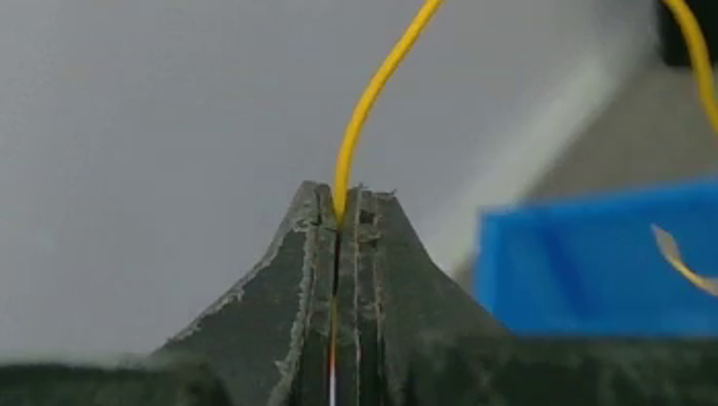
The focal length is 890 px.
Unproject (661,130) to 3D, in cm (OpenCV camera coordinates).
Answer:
(22.5, -5.5, 65.3)

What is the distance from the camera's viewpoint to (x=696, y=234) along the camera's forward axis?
1.648ft

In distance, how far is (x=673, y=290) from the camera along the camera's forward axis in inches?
21.47

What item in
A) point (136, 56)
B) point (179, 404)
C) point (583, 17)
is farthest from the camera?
point (583, 17)

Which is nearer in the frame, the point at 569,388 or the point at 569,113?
the point at 569,388

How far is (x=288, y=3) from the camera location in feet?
1.70

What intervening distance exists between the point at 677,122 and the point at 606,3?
114 mm

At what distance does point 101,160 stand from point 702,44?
41.9 centimetres

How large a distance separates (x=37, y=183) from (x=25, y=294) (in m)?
0.07

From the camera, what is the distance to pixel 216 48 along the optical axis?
50.1 cm

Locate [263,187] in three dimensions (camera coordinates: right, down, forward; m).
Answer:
(-0.060, -0.011, 0.561)

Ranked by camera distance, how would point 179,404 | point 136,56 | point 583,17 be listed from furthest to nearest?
point 583,17, point 136,56, point 179,404

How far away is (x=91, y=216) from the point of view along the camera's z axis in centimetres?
49.8

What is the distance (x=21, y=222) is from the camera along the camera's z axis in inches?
18.68

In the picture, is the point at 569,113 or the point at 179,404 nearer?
the point at 179,404

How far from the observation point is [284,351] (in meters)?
0.08

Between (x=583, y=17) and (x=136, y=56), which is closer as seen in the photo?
(x=136, y=56)

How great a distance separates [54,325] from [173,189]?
3.93 inches

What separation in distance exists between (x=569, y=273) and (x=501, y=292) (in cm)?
6.4

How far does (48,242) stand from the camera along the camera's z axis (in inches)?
19.24

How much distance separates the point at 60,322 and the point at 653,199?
0.34 metres

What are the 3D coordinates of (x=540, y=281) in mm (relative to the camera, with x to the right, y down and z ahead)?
(112, 47, 556)

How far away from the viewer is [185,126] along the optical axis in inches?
20.08
